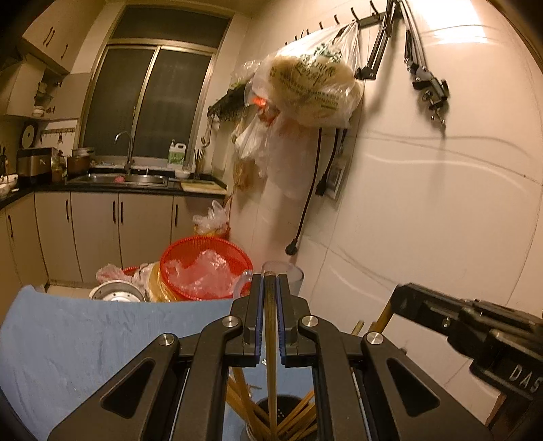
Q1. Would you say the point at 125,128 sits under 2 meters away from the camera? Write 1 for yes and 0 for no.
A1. 1

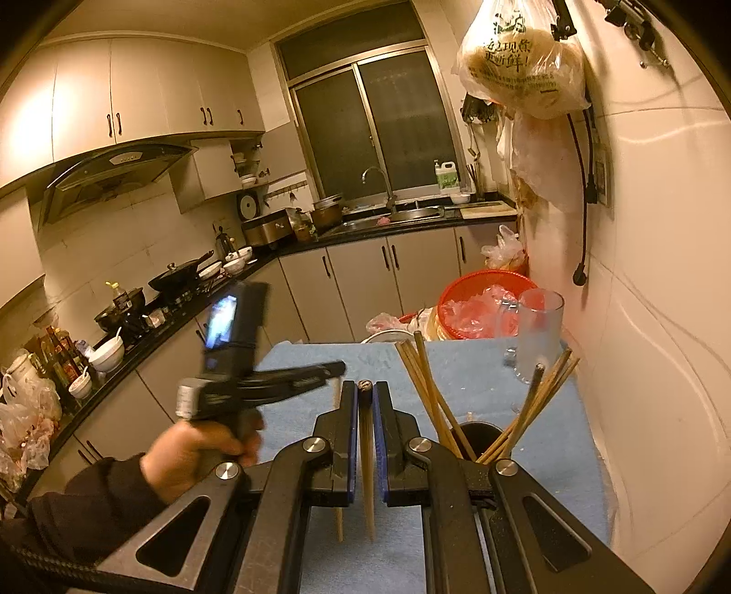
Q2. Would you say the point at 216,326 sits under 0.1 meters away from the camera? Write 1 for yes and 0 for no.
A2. 0

